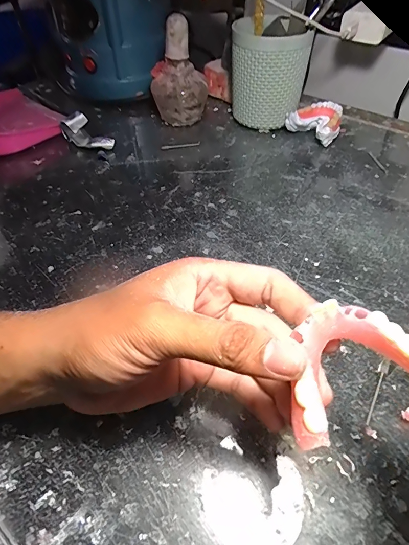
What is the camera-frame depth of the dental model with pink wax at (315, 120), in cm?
45.1
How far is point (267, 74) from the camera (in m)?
0.409
